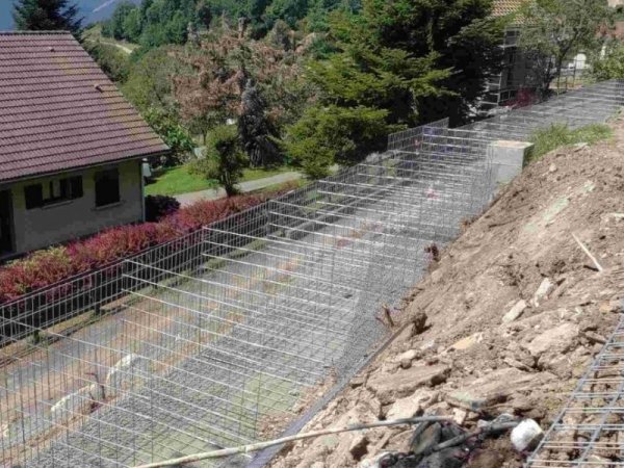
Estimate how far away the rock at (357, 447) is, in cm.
528.5
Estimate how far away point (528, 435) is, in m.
4.422
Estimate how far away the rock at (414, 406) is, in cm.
545.3
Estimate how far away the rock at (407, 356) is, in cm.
710.2
